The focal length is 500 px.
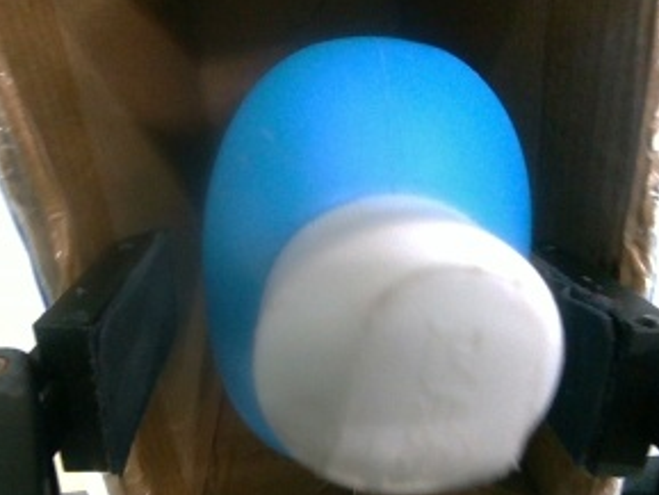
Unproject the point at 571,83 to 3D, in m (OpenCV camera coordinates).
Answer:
(0.043, -0.030, 0.093)

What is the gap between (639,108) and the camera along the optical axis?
0.253 ft

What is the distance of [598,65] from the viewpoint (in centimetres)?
8.4

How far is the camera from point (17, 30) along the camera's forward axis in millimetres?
73

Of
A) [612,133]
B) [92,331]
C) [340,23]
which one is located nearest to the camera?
[92,331]

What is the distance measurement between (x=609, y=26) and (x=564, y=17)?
1.4cm

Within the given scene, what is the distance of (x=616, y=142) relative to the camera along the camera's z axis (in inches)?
3.29

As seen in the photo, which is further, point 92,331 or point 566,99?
point 566,99

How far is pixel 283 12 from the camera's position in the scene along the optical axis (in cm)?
20.8

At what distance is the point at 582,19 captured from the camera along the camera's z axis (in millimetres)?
87

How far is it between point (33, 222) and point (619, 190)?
0.097 meters

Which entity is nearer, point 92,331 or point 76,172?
point 92,331

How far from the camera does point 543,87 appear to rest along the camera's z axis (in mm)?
86

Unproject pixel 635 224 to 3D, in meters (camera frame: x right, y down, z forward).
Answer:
(0.050, -0.004, 0.086)

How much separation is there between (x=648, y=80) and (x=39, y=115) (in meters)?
0.093

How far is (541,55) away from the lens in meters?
0.097
